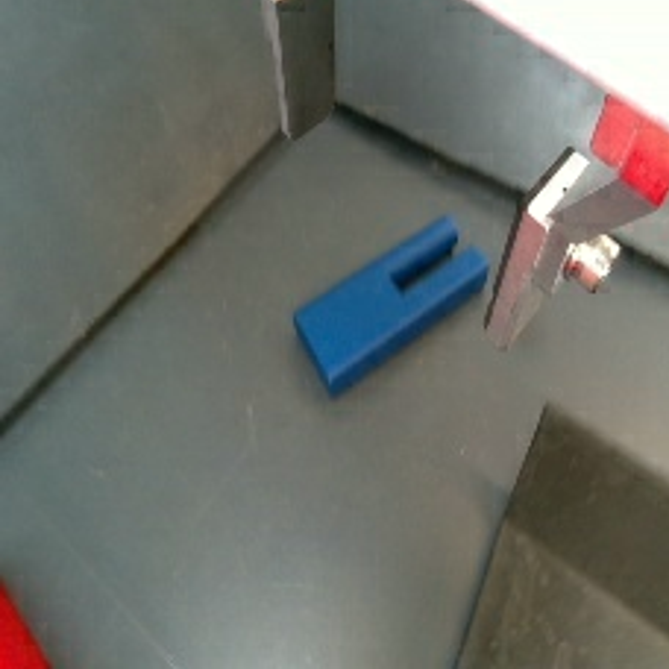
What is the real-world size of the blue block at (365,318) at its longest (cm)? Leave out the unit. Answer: 9.7
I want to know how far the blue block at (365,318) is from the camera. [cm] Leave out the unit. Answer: 22.8
